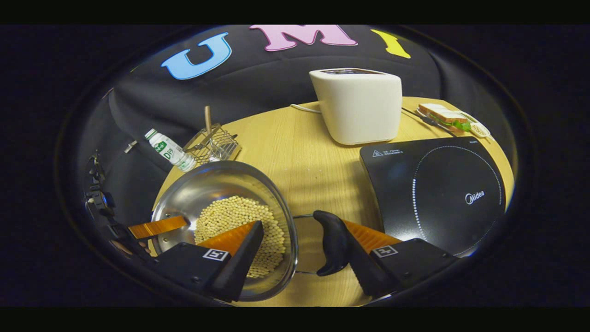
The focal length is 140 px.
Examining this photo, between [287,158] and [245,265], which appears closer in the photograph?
[245,265]

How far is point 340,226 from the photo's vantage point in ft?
0.392

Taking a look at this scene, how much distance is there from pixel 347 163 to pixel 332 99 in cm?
13.3

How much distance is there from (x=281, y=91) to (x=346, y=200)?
0.492 m

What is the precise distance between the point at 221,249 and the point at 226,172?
139 mm

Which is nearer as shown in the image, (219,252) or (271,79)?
(219,252)

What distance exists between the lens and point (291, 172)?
26.8 cm

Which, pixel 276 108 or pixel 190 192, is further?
pixel 276 108

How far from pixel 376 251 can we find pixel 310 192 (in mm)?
170

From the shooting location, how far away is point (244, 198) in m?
0.206

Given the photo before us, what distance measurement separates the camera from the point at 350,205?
19.8 centimetres

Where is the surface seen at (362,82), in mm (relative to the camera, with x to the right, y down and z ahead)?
(87, -140, 120)

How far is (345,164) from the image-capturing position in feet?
0.805

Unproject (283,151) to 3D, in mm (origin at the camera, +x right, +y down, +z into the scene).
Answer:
(-27, -65, 310)

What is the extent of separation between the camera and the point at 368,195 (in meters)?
0.198

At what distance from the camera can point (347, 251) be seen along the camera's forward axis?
97 mm

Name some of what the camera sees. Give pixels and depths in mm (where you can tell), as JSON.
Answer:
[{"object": "induction cooktop", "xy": [438, 193]}, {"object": "sandwich plate", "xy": [445, 117]}, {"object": "white toaster", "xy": [359, 108], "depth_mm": 167}]

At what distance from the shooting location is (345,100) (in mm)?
163
